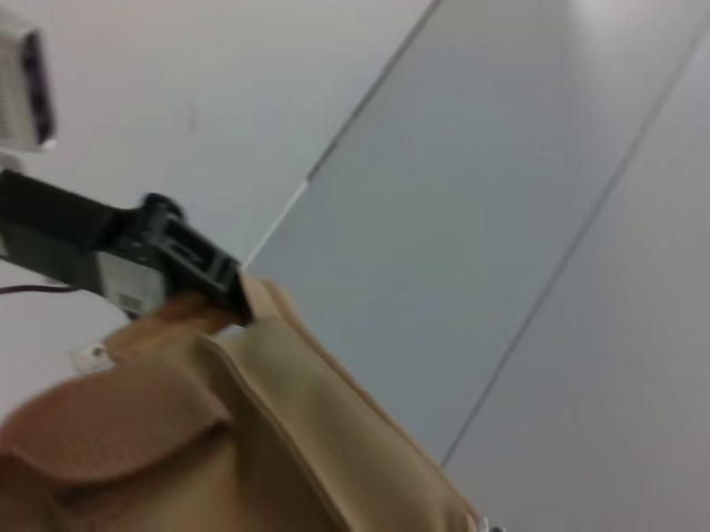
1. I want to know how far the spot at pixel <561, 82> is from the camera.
76.7 cm
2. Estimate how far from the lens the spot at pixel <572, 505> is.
72.6 cm
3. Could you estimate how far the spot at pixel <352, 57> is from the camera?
93.4 cm
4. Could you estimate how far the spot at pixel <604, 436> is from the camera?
71.9 cm
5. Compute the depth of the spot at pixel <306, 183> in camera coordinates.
94.8 cm
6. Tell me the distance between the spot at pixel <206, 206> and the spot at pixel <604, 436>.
54.1 cm
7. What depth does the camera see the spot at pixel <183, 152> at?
82.4 cm
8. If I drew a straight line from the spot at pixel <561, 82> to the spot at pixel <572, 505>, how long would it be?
46.7 cm
